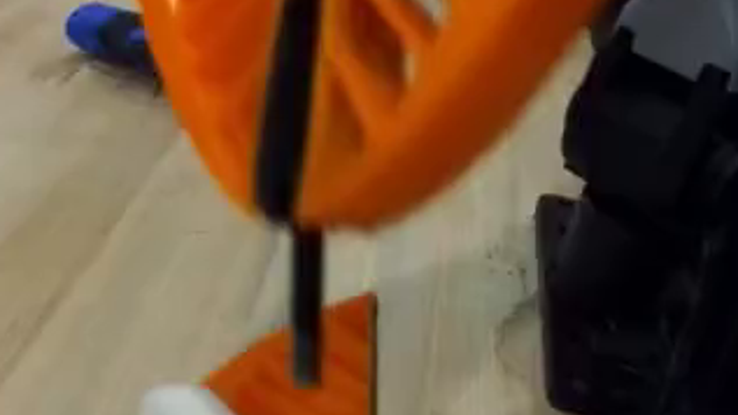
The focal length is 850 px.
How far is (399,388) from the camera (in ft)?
1.340

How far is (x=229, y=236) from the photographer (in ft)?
1.595

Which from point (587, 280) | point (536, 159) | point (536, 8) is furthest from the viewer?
point (536, 159)

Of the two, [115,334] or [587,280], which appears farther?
[587,280]

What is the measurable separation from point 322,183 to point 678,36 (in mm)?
315

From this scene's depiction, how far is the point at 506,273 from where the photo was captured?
50.7 centimetres

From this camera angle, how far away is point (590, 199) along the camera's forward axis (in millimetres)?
442

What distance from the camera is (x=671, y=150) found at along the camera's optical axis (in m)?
0.385

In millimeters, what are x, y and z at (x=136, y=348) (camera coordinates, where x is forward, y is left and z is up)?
(397, 110, -67)

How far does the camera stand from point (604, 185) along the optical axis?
414 mm

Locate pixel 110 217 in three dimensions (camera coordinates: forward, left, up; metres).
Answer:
(0.481, 0.146, -0.006)

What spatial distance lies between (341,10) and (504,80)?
2.3 centimetres

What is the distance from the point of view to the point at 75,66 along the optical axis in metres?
0.631

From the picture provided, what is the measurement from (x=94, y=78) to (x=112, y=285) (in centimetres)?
23.8

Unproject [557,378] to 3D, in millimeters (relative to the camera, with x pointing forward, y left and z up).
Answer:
(418, -94, -86)

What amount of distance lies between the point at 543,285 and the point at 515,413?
4.05 inches

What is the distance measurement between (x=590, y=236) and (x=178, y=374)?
8.70 inches

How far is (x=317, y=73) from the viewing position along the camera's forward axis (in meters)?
0.114

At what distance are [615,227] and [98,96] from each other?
0.363m

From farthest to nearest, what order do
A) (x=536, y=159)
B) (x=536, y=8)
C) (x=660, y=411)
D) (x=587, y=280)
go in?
(x=536, y=159), (x=587, y=280), (x=660, y=411), (x=536, y=8)

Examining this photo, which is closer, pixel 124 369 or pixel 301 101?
pixel 301 101

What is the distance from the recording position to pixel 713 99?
1.231 ft

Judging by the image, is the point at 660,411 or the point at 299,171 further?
the point at 660,411
